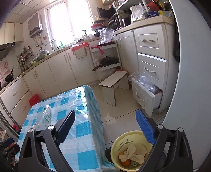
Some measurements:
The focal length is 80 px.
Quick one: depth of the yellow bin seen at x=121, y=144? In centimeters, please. Approximately 38.6 centimeters.
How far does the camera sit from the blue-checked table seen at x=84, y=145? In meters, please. 0.190 meters.
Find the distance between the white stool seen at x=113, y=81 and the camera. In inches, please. It's about 33.0 inches away.
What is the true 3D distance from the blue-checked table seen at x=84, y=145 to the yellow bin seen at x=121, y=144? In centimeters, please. I'd say 29.4 centimeters.
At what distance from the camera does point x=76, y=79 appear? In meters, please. The depth is 1.329 meters.
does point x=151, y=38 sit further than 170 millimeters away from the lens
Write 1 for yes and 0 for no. 1
